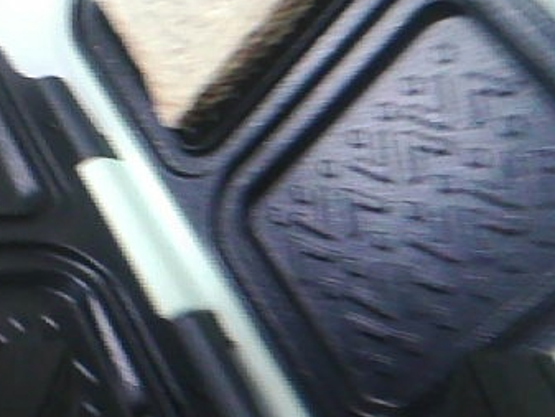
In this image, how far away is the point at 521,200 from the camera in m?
0.24

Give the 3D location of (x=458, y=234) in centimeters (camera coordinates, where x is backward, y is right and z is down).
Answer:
(-25.2, 5.6, 0.8)

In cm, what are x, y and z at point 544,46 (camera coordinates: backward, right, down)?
(-24.1, 7.9, -4.8)

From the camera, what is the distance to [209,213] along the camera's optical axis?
0.992 feet

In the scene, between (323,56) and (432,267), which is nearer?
(432,267)

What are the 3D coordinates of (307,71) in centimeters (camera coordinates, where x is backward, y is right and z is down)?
(-28.7, 1.0, -4.8)

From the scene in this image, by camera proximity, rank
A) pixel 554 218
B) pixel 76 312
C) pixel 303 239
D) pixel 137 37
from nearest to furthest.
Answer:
pixel 554 218, pixel 76 312, pixel 303 239, pixel 137 37

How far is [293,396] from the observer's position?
10.67 inches

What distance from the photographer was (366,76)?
0.903 feet

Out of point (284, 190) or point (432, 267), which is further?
point (284, 190)

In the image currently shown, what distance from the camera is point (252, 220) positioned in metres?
0.29

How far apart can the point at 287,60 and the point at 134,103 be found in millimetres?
75

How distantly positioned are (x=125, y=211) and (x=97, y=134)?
0.05 meters

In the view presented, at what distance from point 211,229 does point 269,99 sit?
53 mm

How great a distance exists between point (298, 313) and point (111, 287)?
6.5cm

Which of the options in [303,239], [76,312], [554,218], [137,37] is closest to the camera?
[554,218]

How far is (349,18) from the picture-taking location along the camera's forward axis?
279 mm

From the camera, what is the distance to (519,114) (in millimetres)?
246

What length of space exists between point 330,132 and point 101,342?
0.343 ft

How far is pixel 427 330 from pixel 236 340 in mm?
71

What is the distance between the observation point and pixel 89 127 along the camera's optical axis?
1.099 ft

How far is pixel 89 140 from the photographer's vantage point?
32.8cm
